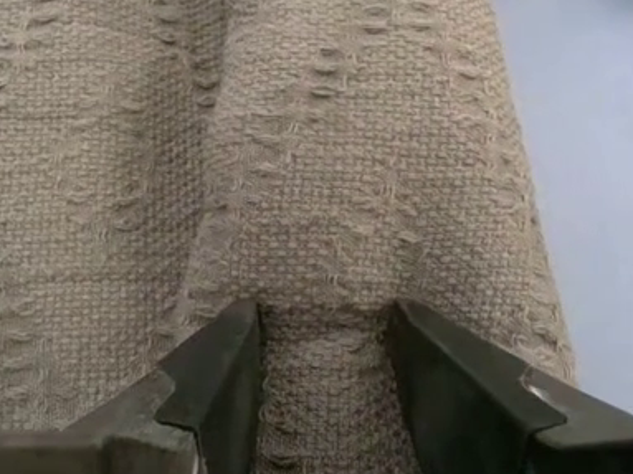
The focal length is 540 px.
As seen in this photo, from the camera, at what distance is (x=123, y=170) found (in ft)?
0.412

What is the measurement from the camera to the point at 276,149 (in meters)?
0.109

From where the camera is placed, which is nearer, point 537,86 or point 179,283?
point 179,283

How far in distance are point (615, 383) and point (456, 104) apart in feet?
0.305

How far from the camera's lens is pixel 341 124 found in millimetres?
111

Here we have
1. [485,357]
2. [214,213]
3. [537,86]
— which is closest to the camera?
[485,357]

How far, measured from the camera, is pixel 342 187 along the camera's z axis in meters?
0.107

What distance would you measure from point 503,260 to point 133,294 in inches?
3.05

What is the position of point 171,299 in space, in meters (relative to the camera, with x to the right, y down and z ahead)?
(-0.033, 0.014, 0.119)

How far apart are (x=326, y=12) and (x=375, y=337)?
0.073m

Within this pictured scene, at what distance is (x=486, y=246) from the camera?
10.5 centimetres

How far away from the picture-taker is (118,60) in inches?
5.34

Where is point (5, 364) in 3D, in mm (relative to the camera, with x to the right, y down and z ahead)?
(-63, 26, 103)

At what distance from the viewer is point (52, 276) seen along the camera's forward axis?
4.40 inches

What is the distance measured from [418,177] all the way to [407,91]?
0.063 ft

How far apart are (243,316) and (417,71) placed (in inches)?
2.48

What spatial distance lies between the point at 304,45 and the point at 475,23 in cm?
3.9

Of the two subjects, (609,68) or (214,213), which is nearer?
(214,213)

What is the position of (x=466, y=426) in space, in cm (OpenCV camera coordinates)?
(2.0, 2.6, 7.4)

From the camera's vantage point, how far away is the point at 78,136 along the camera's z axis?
12.5cm

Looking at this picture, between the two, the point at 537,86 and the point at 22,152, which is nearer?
the point at 22,152

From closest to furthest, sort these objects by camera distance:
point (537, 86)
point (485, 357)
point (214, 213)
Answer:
point (485, 357), point (214, 213), point (537, 86)

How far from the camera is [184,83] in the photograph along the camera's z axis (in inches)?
5.49
